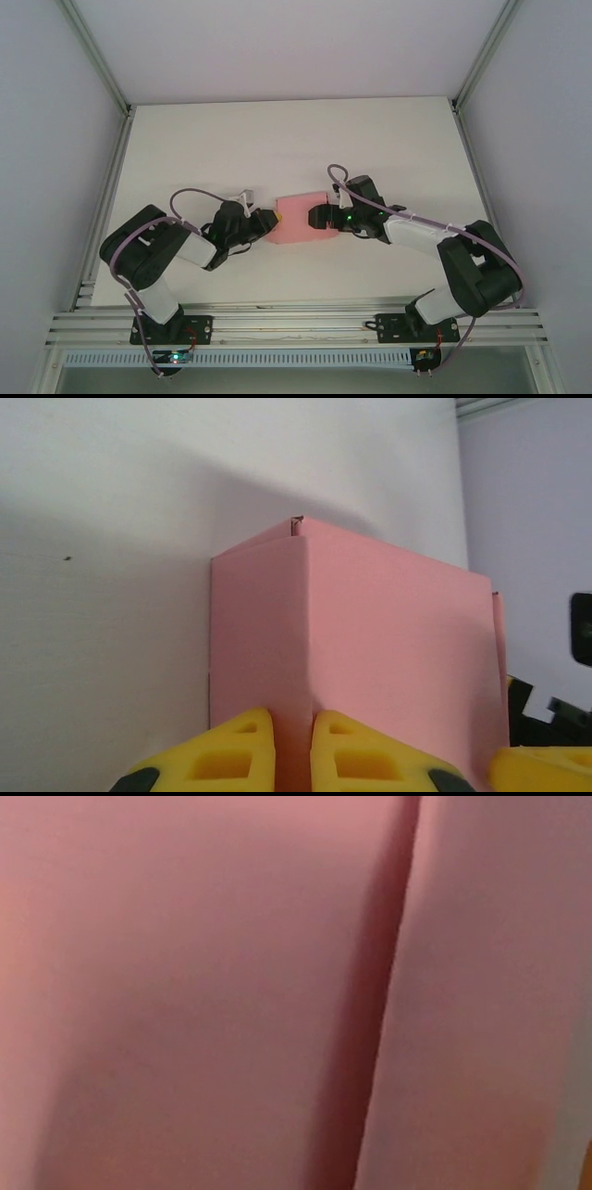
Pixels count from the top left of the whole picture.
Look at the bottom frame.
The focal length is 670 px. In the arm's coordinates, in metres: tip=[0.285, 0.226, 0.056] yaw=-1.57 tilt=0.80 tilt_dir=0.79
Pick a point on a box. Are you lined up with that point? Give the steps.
Box: at (181, 962)
Spot straight below the gripper: (291, 1162)
Gap right in the image ≈ -0.008 m
Gap up in the image ≈ 0.028 m
Image right, in the arm's axes = (cos(yaw), sin(yaw)) = (cos(-1.57), sin(-1.57)) = (0.001, -1.000)
Image up, in the arm's axes = (-sin(yaw), cos(yaw)) = (1.000, 0.001)
Move = gap right × image right + gap up × image up = -0.008 × (0.001, -1.000) + 0.028 × (1.000, 0.001) = (0.028, 0.008) m
Target = tip + move = (0.285, 0.226) + (0.028, 0.008) = (0.313, 0.234) m
Length of the move = √(0.028² + 0.008²) = 0.029 m
Lined up (within 0.02 m)? 0.029 ≥ 0.02, so no
